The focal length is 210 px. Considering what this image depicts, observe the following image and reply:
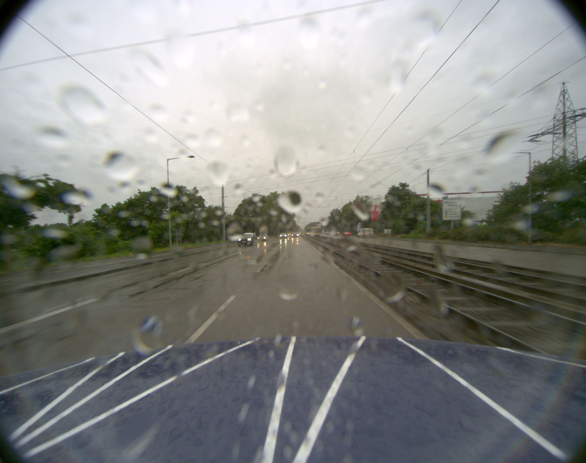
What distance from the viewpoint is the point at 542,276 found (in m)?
6.97

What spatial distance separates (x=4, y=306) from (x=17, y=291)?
137cm

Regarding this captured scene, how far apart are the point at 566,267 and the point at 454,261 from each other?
159 inches

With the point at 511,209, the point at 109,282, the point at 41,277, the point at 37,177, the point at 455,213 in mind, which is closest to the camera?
the point at 109,282

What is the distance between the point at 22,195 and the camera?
7.94 meters

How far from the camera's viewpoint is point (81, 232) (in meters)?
14.2

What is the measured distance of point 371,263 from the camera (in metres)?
11.1

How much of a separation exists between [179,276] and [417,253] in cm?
1427

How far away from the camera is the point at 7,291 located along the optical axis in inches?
244

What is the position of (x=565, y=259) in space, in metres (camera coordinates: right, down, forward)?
(15.93, 1.49, 12.08)

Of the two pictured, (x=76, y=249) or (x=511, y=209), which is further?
(x=511, y=209)

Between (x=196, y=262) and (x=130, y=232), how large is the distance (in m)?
17.1

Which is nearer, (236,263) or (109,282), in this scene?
(109,282)

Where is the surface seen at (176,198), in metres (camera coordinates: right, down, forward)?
(-14.63, -4.40, 25.68)

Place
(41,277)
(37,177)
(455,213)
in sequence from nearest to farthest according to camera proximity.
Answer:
(41,277)
(37,177)
(455,213)

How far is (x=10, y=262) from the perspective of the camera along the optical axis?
340 inches

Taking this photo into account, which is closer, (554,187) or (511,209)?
(554,187)

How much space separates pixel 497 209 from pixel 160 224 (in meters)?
41.3

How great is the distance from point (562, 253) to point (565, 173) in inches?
529

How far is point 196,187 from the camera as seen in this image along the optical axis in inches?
1278

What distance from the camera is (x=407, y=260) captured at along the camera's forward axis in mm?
12011

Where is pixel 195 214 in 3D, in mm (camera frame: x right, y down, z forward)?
(-14502, -2886, 30255)

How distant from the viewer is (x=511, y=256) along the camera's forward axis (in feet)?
42.8
